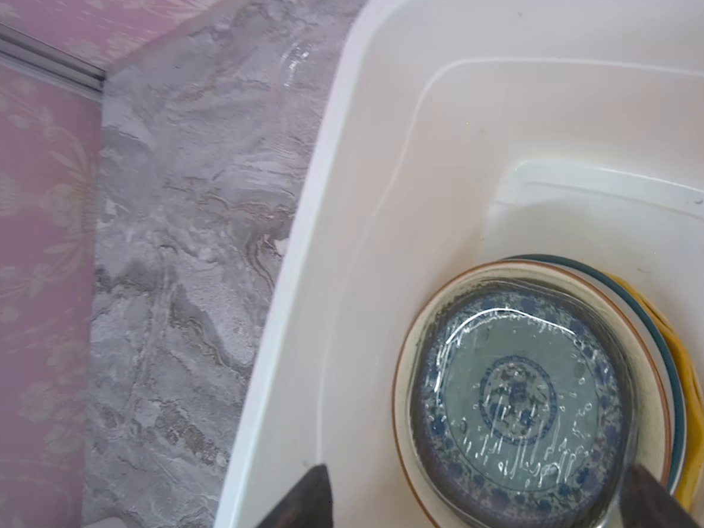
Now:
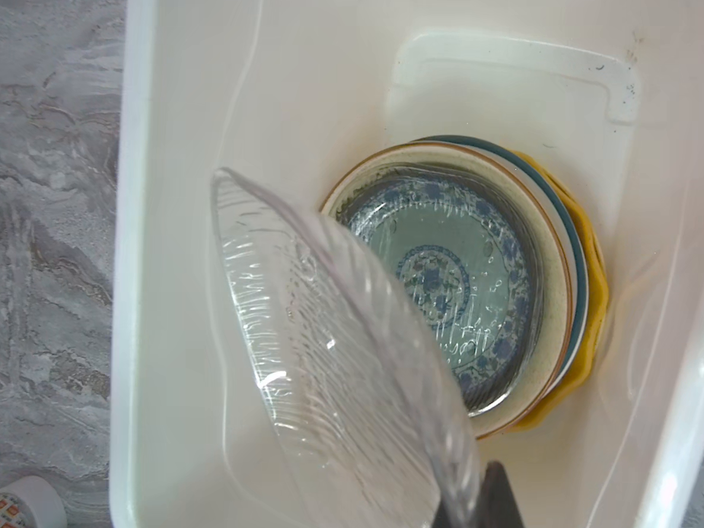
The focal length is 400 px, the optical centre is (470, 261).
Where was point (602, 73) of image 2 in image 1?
[702, 208]
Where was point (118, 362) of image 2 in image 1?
[245, 428]
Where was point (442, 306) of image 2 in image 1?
[526, 421]
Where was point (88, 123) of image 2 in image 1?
[238, 211]
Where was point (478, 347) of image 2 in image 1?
[561, 472]
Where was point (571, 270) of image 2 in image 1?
[669, 406]
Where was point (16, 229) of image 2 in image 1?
[163, 290]
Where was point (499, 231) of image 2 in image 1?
[592, 353]
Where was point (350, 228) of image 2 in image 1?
[446, 330]
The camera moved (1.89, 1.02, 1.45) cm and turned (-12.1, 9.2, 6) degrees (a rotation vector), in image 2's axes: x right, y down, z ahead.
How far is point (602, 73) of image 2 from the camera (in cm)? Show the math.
Same point in image 1: (702, 208)
Lens distortion: small, but non-square pixels can throw off triangulation
Estimated depth: about 28.0 cm
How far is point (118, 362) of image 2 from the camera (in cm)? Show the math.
Same point in image 1: (245, 428)
Lens distortion: small, but non-square pixels can throw off triangulation
Estimated depth: about 17.7 cm
